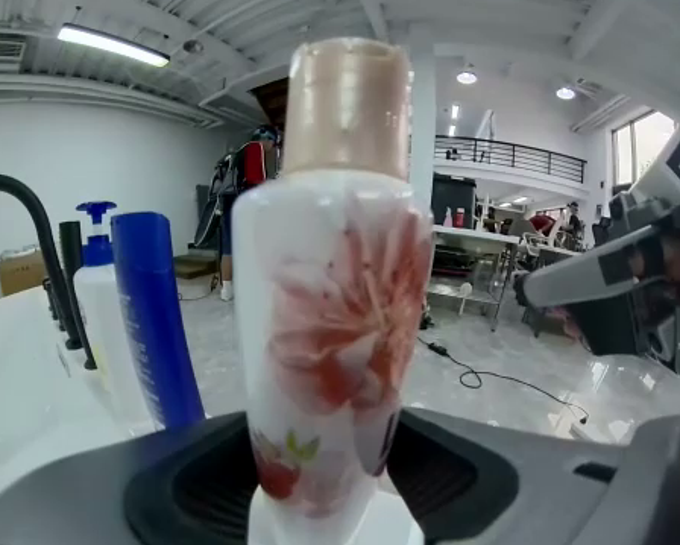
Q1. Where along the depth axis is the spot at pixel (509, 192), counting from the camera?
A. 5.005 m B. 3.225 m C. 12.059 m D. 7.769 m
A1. D

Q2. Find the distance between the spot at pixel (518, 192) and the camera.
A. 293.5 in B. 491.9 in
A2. A

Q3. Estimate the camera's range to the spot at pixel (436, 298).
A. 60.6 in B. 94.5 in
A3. B

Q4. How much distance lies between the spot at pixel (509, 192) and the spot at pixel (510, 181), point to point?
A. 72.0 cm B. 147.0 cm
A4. B

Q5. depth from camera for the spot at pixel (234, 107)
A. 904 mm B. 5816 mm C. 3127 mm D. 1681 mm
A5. C

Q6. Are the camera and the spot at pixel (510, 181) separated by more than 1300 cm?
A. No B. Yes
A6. A

